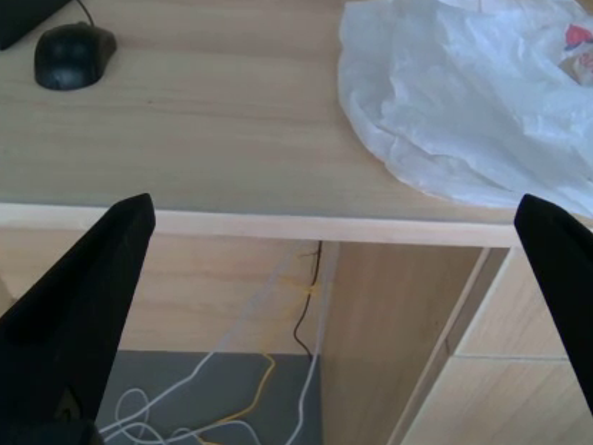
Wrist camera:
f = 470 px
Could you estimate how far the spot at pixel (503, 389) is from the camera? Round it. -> 42 cm.
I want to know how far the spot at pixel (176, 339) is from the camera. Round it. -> I'd estimate 115 cm.
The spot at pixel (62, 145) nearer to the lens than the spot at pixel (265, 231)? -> No.
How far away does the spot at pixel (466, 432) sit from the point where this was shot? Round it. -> It's about 48 cm away.
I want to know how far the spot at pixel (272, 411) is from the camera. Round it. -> Roughly 110 cm from the viewpoint.
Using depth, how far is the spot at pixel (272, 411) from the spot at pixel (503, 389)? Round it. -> Somewhere around 78 cm.
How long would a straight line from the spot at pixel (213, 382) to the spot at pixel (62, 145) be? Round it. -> My estimate is 94 cm.
